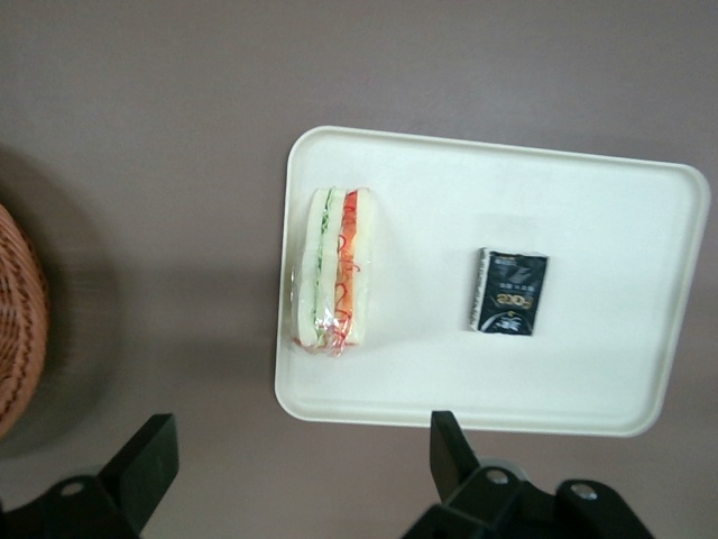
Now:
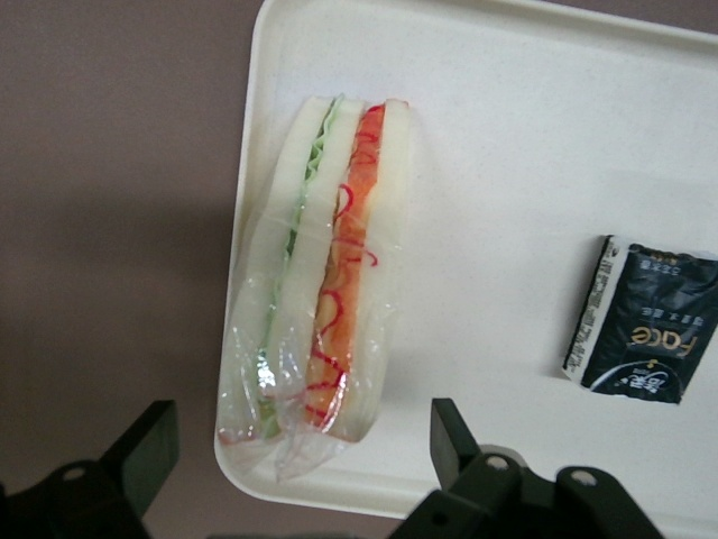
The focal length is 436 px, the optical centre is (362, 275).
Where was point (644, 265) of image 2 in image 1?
[497, 261]
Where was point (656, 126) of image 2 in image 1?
[500, 189]
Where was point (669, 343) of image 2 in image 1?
[517, 301]
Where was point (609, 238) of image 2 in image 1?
[483, 249]
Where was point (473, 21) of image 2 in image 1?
[398, 145]
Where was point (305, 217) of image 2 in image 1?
[324, 251]
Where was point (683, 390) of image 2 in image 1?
[531, 327]
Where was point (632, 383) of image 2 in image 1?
[502, 325]
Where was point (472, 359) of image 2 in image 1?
[419, 323]
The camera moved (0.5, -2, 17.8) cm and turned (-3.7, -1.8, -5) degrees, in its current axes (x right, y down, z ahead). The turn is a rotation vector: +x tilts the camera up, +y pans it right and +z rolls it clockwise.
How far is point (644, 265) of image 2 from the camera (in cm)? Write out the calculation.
Match in image 1: (497, 261)
Lens distortion: small
Without the rotation = (497, 261) rotated by (3.7, 1.8, 5) degrees = (515, 245)
Parallax in x = 515 − 644 = -129 px
Pixels from centre = 515 − 362 = 153 px
Depth = (focal length × move right − pixels from centre × move ahead) / parallax = (436 × 0.5 − 153 × 17.8) / (-129) = (218 − 2723.4) / (-129) = -2505.4 / (-129) = 19.4 cm
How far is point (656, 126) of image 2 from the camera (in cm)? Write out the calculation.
Match in image 1: (500, 189)
Lens distortion: small
Without the rotation = (500, 189) rotated by (3.7, 1.8, 5) degrees = (526, 172)
Parallax in x = 526 − 656 = -130 px
Pixels from centre = 526 − 362 = 164 px
Depth = (focal length × move right − pixels from centre × move ahead) / parallax = (436 × 0.5 − 164 × 17.8) / (-130) = (218 − 2919.2) / (-130) = -2701.2 / (-130) = 20.8 cm
